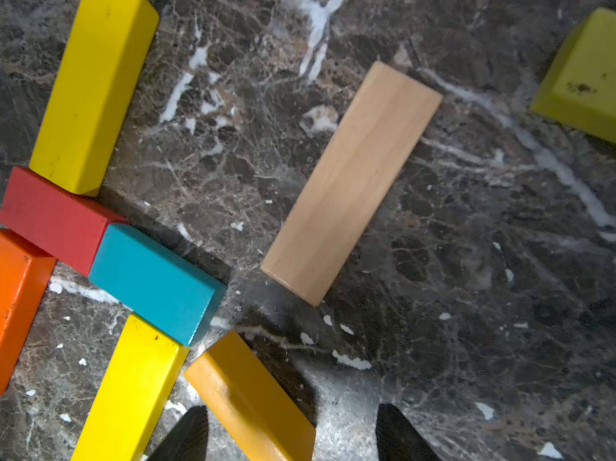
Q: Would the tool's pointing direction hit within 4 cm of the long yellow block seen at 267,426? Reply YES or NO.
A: YES
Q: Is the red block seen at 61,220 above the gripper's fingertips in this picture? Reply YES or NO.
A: YES
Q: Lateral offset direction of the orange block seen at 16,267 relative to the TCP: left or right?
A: left
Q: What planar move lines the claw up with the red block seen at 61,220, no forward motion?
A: left 11.1 cm, up 4.2 cm
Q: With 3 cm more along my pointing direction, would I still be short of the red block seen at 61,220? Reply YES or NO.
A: YES
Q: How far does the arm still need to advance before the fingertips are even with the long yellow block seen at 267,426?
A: 0.9 cm
